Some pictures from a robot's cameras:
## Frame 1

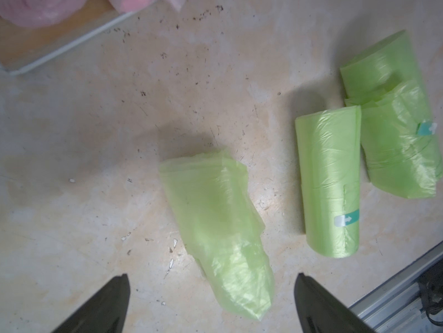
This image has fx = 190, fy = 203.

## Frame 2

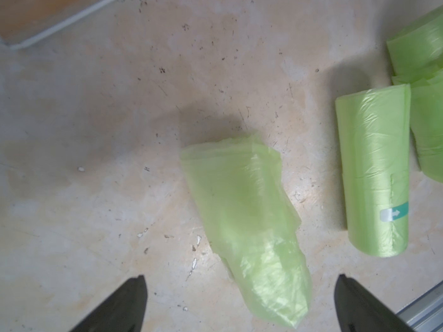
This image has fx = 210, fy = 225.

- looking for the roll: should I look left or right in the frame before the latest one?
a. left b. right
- b.
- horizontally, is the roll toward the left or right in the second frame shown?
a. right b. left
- a.
